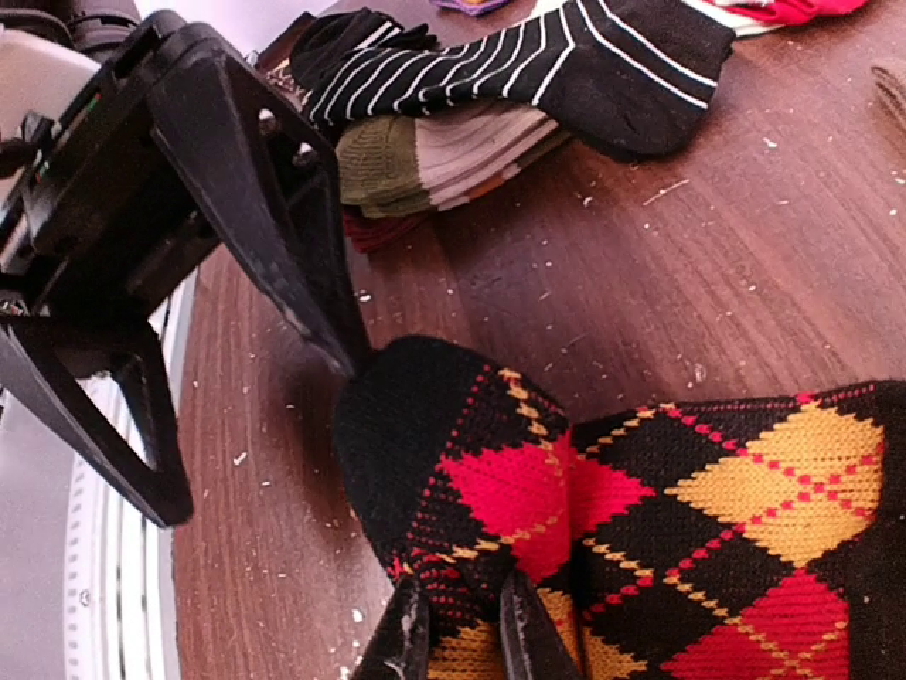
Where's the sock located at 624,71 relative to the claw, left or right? Right.
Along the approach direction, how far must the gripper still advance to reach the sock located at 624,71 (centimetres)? About 11.1 centimetres along the axis.
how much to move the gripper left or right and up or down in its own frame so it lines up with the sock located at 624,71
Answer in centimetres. It's 5.8 centimetres to the right and 11.6 centimetres up.
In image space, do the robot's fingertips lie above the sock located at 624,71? No.
